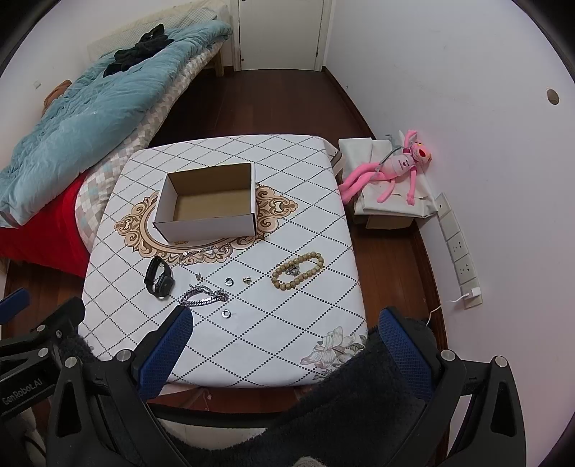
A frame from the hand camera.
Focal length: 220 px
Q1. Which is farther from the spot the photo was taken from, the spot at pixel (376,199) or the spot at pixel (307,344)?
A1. The spot at pixel (376,199).

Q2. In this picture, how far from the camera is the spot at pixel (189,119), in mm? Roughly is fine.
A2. 1301 millimetres.

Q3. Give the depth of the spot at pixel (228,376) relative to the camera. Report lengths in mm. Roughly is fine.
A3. 292 millimetres.

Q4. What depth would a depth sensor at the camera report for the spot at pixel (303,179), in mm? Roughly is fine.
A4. 476 millimetres.

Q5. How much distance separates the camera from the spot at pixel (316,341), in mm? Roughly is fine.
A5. 326 millimetres.

